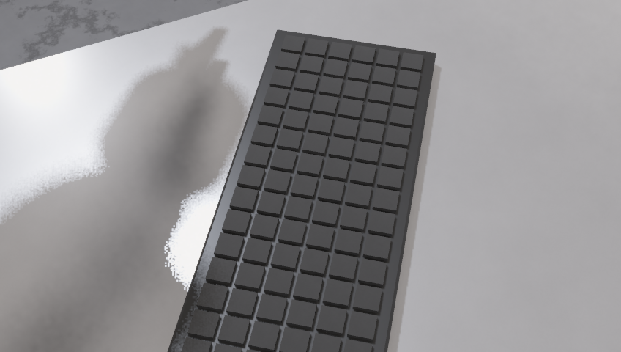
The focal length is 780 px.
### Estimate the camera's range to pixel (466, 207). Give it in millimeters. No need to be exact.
546 millimetres

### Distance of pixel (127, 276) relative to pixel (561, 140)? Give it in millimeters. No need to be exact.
329 millimetres

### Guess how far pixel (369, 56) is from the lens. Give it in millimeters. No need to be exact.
609 millimetres

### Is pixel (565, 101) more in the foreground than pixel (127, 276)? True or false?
false

